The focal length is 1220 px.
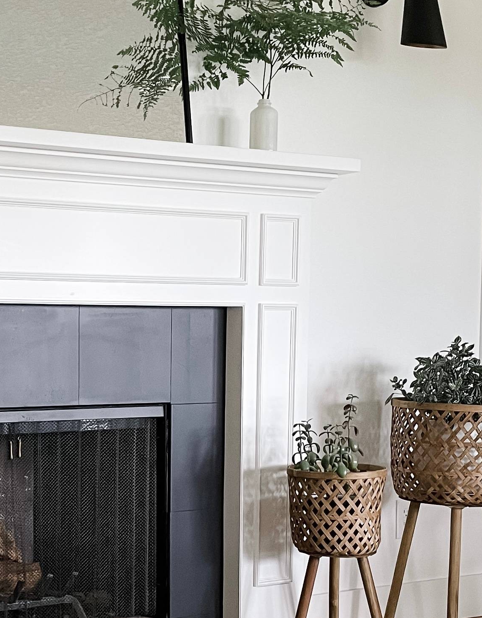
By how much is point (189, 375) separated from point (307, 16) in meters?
1.02

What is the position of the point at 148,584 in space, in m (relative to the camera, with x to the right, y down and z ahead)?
(-0.25, 0.74, 3.29)

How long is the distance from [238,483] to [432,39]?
1412 mm

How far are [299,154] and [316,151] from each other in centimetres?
32

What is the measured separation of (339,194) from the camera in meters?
3.72

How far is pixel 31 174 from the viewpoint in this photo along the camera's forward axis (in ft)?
9.68

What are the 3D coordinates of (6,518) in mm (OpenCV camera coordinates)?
(-600, 536, 3095)

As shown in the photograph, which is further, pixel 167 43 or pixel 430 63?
pixel 430 63

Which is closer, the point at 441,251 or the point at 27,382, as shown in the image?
the point at 27,382

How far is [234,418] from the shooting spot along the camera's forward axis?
133 inches

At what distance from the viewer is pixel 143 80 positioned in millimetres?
3233

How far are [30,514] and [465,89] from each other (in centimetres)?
198

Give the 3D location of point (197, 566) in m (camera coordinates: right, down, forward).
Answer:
(-0.12, 0.70, 3.33)

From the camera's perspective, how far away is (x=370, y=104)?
3.80 metres

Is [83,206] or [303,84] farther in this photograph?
[303,84]

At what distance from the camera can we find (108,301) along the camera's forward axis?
3.12 m

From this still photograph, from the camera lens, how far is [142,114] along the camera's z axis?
321 cm

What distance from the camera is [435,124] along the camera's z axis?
3.95m

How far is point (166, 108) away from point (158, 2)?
296 millimetres

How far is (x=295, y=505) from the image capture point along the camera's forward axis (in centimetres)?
326

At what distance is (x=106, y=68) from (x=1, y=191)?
1.59ft
